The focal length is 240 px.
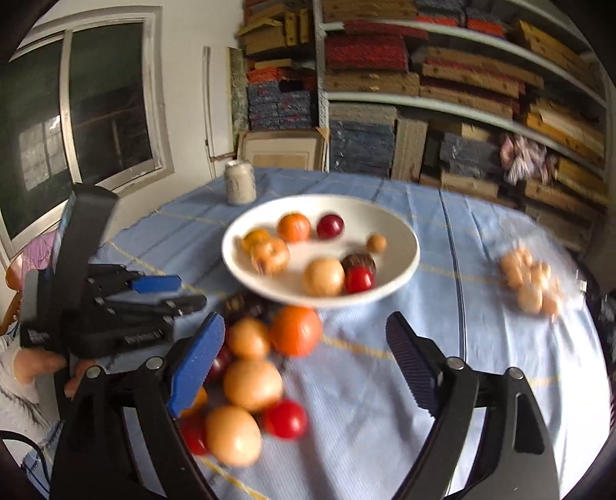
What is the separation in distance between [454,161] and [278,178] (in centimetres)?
98.9

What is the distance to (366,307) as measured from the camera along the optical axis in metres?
0.25

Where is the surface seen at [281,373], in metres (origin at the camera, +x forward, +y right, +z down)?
(0.185, -0.020, 0.104)

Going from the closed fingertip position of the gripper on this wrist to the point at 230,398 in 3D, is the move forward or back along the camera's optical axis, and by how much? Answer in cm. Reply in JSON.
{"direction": "forward", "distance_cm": 1.9}

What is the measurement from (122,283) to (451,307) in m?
0.36

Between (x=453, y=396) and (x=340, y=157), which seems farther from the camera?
(x=340, y=157)

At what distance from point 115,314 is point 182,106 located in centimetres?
148.6

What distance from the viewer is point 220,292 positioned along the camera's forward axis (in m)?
0.28

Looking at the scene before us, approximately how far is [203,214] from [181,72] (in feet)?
4.10

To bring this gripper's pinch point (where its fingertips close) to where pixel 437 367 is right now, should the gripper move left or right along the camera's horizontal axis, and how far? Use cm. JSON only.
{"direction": "right", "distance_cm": 4.7}

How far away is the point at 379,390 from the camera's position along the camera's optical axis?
0.546 feet

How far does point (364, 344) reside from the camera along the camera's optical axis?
207 mm

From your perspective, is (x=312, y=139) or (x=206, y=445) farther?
(x=312, y=139)

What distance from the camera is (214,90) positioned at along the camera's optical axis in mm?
1210

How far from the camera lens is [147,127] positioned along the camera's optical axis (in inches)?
40.71

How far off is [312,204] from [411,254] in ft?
0.66

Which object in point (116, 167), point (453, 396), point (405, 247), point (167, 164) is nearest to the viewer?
point (453, 396)

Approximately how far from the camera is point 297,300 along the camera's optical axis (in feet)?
0.69

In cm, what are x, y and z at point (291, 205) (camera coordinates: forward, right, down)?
(40.3, -2.3, -8.3)

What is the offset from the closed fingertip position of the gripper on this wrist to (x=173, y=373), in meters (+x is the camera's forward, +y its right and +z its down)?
(-0.064, -0.047, 0.005)

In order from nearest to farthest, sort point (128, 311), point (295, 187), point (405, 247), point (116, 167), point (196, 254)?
point (128, 311), point (405, 247), point (196, 254), point (295, 187), point (116, 167)

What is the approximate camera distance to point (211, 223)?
43.4cm

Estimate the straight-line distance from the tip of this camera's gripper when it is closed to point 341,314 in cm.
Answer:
12.0

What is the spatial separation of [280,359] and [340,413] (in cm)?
7.3

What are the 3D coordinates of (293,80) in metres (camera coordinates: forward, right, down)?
(1.360, -0.075, -1.231)

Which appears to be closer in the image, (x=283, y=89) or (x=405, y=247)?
(x=405, y=247)

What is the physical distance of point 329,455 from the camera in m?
0.12
